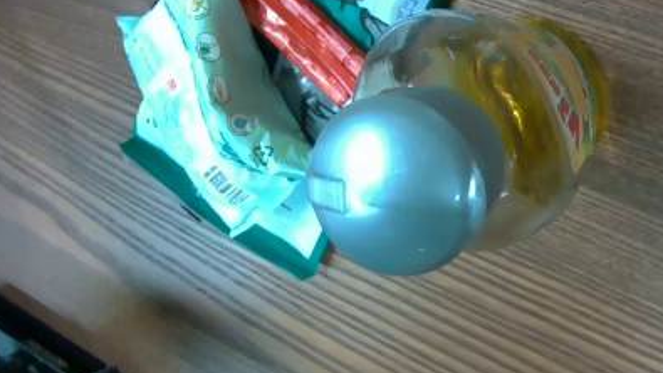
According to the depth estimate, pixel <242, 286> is 34 centimetres from the camera.
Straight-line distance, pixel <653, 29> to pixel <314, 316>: 23 centimetres.
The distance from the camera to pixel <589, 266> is 23 centimetres.
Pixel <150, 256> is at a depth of 38 centimetres.
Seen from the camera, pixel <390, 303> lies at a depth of 29 centimetres.
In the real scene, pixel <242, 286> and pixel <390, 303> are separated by 10 centimetres, point to point.
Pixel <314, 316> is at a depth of 32 centimetres.
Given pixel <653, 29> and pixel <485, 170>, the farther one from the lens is pixel <653, 29>.
